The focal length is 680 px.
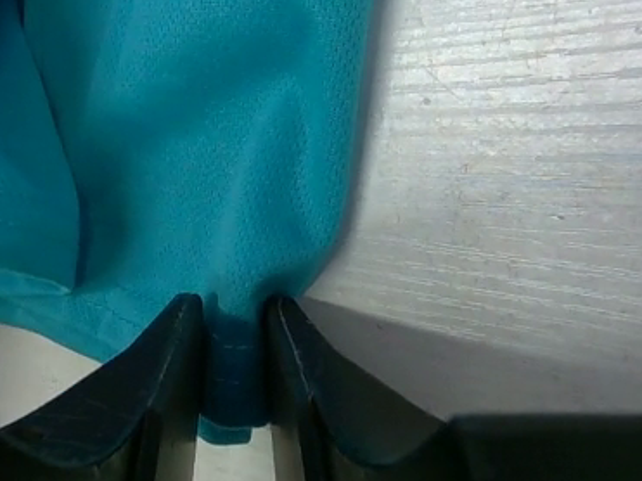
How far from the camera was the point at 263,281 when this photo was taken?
0.140 metres

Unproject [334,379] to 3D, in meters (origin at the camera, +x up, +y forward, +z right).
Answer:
(-0.019, 0.096, 0.002)

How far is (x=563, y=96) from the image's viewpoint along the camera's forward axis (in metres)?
0.119

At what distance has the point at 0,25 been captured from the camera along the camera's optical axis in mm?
163

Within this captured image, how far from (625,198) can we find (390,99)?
0.147 feet

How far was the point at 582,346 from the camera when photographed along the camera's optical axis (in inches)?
4.82

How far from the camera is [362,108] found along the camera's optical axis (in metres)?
0.137

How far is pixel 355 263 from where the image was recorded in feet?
0.464

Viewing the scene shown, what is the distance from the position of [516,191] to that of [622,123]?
0.020 metres

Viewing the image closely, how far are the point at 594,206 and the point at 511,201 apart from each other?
0.013m

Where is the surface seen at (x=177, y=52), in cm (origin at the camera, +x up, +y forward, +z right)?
(4.1, 14.4, -3.1)

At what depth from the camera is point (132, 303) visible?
0.543 feet

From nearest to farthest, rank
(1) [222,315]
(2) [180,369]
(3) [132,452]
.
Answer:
(3) [132,452]
(2) [180,369]
(1) [222,315]

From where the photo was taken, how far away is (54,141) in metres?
0.162

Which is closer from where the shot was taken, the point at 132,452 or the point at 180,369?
the point at 132,452

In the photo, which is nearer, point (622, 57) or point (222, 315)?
point (622, 57)

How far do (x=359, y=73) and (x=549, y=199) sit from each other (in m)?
0.042

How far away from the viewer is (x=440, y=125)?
130 millimetres

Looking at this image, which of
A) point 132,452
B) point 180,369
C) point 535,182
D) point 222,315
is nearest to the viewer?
point 132,452

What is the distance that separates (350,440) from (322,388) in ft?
0.062

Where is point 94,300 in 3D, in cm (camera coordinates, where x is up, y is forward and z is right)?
(-1.5, 17.1, -5.8)

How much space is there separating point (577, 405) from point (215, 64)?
9.5 centimetres
